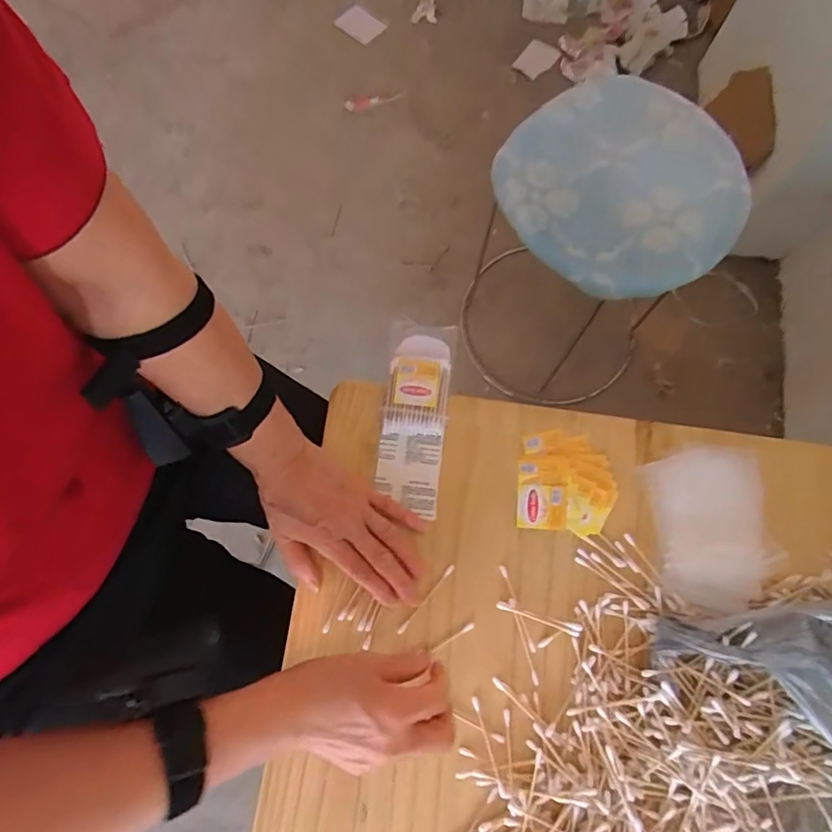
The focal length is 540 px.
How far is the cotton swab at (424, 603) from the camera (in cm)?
45.4
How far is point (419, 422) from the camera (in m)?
0.488
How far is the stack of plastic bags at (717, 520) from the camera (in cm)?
46.0
